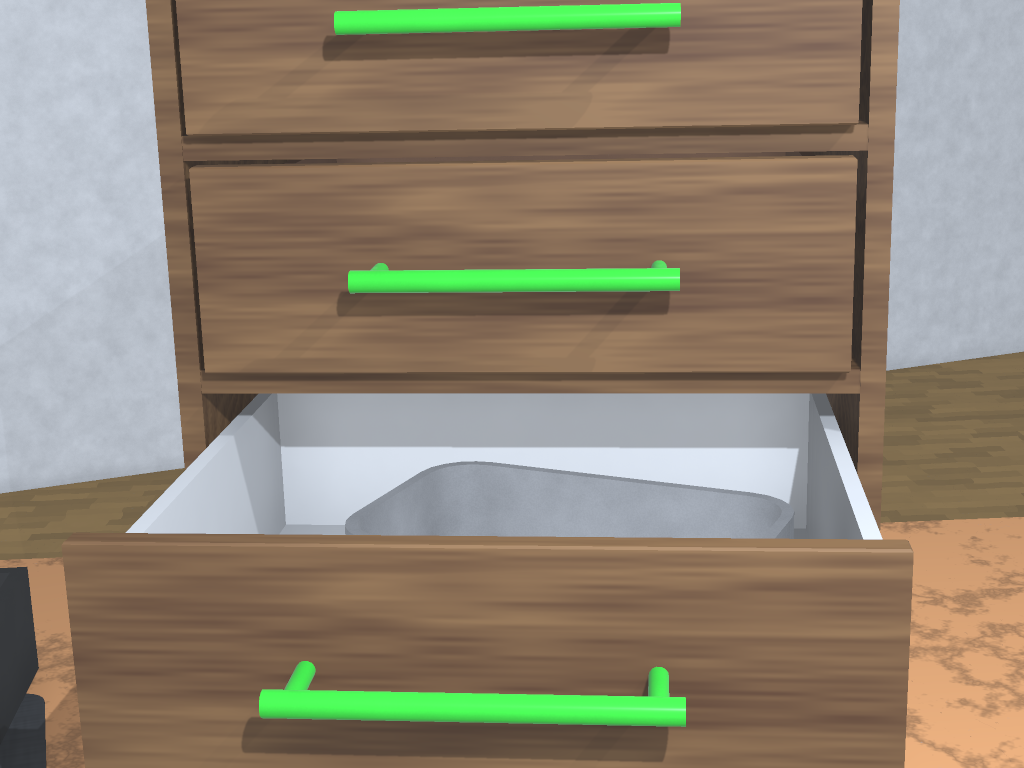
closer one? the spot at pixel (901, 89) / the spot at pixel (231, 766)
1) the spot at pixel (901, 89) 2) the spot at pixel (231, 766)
2
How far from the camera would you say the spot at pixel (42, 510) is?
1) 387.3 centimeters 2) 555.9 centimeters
1
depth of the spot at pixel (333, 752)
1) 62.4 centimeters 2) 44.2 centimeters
1
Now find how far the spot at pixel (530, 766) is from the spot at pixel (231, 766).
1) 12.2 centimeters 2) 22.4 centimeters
1
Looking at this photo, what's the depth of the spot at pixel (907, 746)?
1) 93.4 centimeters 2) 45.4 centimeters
1
